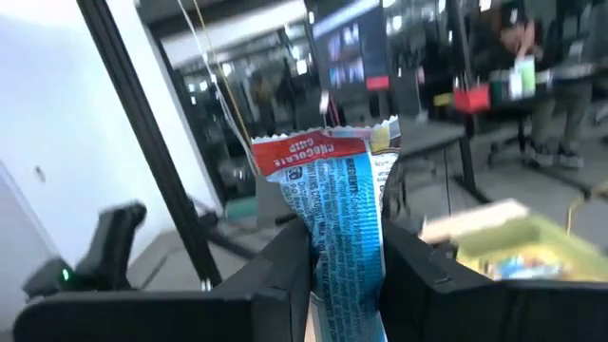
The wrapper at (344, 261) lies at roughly 8.2 cm from the camera.
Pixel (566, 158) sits 256.1 cm from the camera.
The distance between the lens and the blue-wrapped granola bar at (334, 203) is 8.2 cm.
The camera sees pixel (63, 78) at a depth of 261.4 cm.
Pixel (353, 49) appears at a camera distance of 117.3 cm.
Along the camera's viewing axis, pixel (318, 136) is 8.5 cm out.
